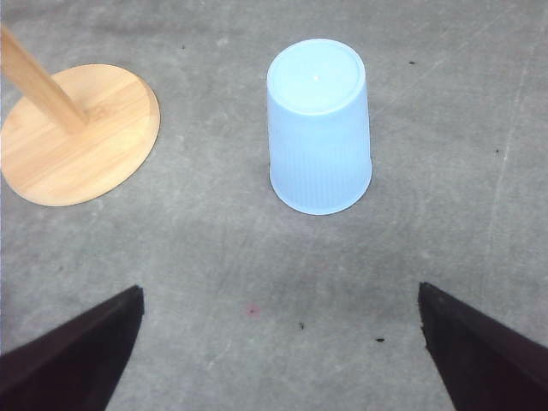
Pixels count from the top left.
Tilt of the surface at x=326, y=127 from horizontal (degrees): 80 deg
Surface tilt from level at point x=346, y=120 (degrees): 82 deg
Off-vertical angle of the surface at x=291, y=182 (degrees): 5 deg
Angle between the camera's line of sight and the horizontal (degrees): 64 deg
